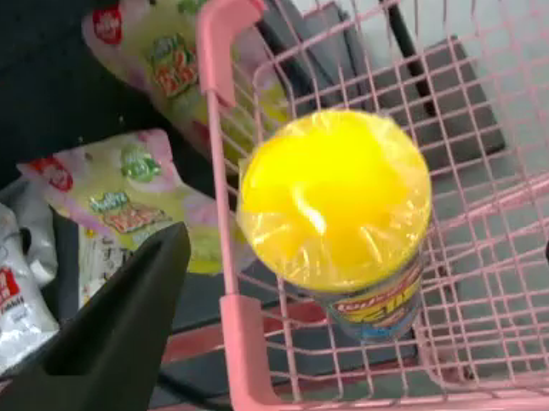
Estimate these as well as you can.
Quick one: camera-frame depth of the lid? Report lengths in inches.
6.6
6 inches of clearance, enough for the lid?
yes
